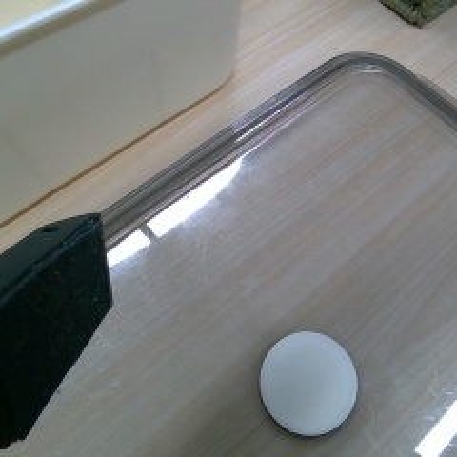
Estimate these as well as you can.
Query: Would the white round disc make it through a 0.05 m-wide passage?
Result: Yep.
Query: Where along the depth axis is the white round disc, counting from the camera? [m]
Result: 0.146 m.
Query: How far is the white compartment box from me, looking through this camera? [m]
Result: 0.127 m.
